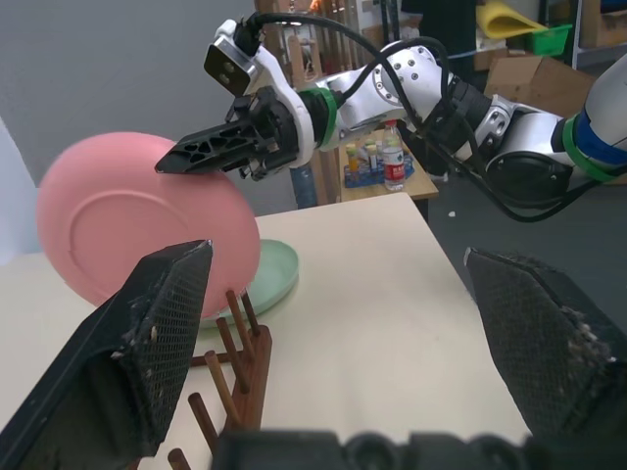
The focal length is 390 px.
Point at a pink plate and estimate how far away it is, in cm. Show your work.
Position in the image: (108, 211)
Edges: (37, 210), (258, 234)
Apparent size = sqrt((258 - 37)^2 + (234 - 210)^2) = 222 px
True size ≈ 16.0 cm
Distance = focal length * true size / apparent size = 390 * 16.0 / 222 = 28.1 cm
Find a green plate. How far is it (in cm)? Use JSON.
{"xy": [277, 271], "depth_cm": 50.8}
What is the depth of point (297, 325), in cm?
41.8
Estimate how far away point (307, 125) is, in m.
0.277
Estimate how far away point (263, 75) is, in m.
0.288
